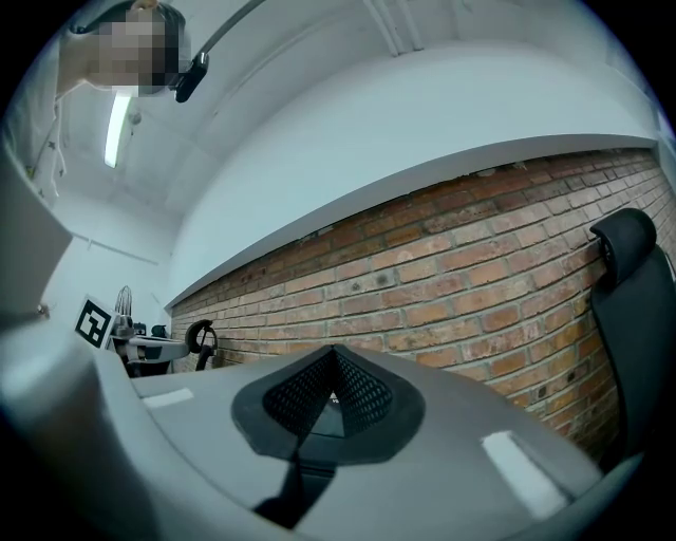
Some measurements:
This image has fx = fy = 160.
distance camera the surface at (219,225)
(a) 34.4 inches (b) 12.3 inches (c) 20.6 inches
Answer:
a
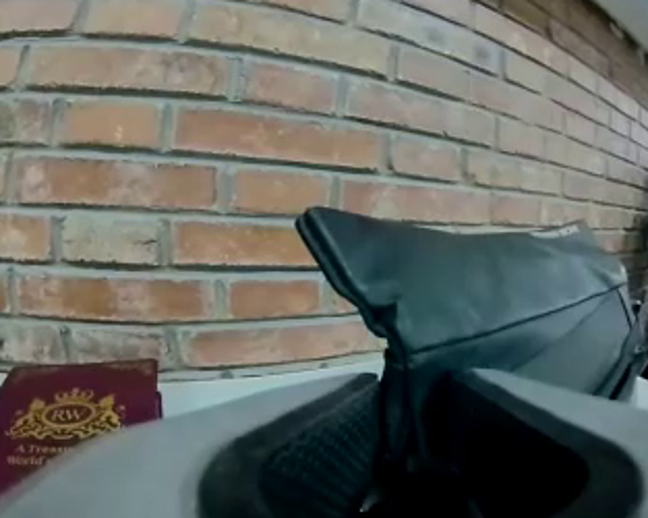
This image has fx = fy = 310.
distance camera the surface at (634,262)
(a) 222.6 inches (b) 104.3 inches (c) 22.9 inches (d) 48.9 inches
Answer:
c
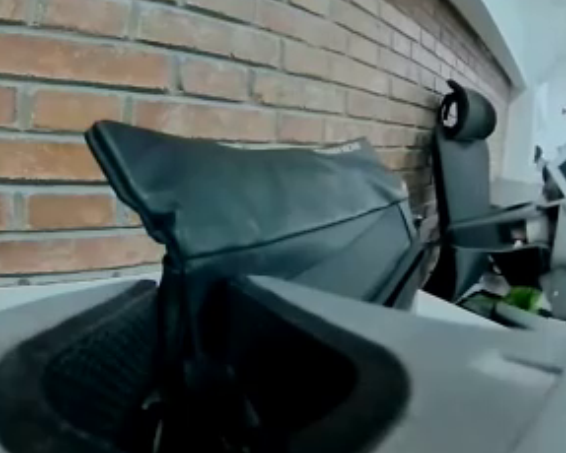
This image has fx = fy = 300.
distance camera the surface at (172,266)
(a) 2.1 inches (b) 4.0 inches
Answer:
b
